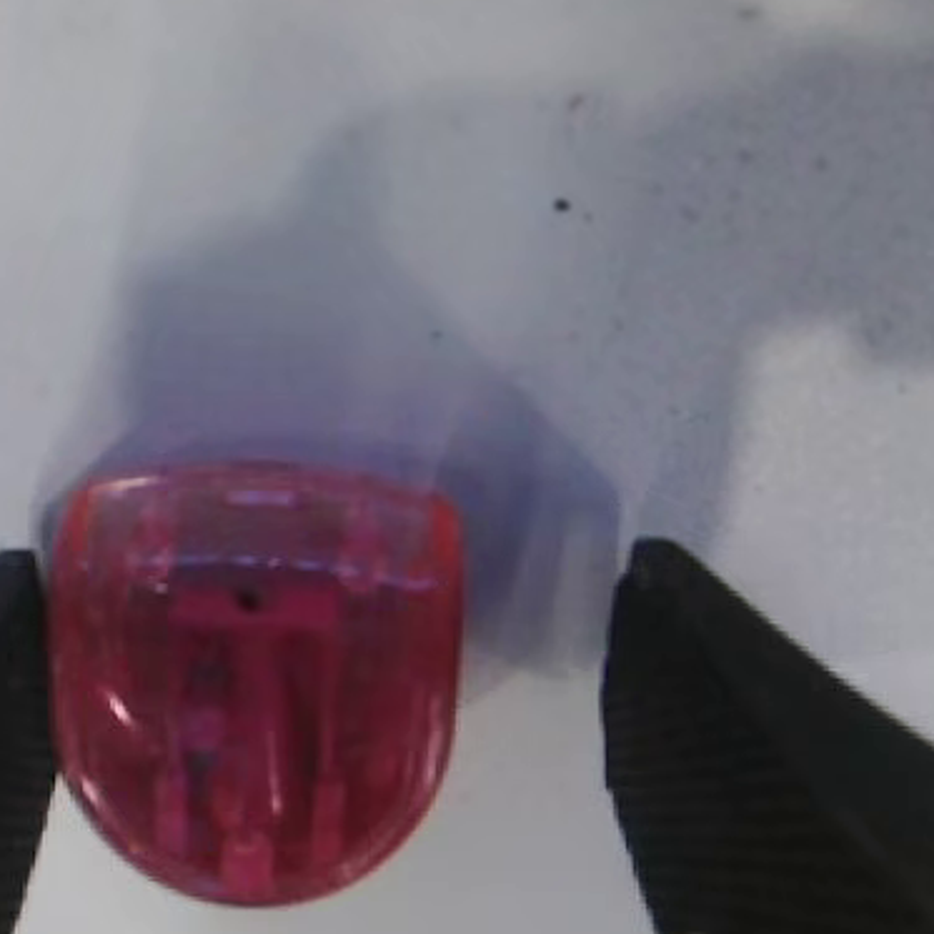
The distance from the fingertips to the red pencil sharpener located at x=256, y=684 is 1.5 centimeters.
